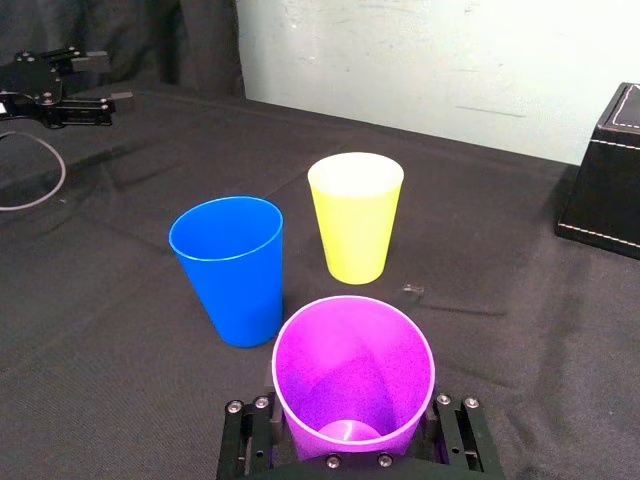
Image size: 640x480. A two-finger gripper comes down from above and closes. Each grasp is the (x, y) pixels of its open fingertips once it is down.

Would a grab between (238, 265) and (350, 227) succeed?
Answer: No

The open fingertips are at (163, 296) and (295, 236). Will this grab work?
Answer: Yes

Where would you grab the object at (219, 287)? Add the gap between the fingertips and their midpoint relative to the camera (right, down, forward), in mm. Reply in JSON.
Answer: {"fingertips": [[164, 283], [303, 249]], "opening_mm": 85, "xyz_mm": [-53, 12, 239]}

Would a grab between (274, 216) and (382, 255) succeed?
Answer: No

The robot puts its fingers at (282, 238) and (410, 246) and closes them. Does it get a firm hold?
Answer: No

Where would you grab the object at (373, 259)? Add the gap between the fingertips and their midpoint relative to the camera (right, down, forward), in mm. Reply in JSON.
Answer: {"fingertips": [[296, 211], [416, 210]], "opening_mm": 85, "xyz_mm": [23, -25, 280]}

